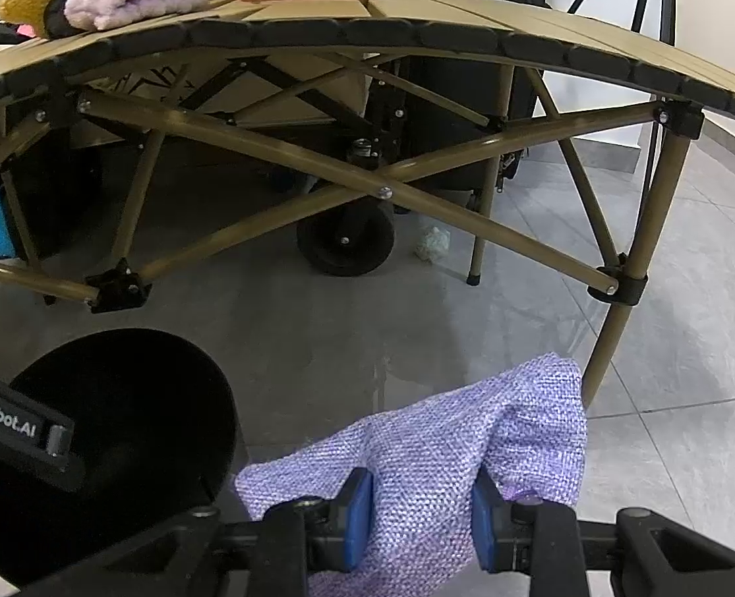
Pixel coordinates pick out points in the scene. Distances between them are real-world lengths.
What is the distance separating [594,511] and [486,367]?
0.271 m

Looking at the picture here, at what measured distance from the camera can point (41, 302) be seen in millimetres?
836

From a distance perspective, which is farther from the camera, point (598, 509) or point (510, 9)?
point (598, 509)

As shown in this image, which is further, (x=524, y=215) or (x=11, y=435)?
(x=524, y=215)

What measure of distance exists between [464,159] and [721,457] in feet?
2.047

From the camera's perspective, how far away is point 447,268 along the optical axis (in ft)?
2.999

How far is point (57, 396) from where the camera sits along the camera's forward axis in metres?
0.345

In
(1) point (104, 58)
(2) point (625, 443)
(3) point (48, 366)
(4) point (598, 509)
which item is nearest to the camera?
(1) point (104, 58)

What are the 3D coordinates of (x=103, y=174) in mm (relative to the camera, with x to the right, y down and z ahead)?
(-807, -398, 1308)

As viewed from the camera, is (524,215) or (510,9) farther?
(524,215)

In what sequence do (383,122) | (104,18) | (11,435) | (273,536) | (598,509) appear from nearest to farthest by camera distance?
1. (273,536)
2. (11,435)
3. (104,18)
4. (598,509)
5. (383,122)

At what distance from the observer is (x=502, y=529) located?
0.293 feet

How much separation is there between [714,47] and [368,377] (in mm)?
2355

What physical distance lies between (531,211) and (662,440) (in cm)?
67.6

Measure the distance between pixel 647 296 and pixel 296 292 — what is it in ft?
2.251

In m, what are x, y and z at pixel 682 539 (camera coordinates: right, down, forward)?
(0.055, 0.041, 0.065)

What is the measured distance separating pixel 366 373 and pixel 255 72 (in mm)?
497

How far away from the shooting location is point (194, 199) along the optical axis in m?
1.144

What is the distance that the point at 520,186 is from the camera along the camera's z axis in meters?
1.240

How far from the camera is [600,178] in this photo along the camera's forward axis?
1355 millimetres

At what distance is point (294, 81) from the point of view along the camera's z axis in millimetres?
718

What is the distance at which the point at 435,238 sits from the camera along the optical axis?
90.9cm

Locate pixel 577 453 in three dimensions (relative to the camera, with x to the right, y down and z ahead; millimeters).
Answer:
(66, 48, 140)
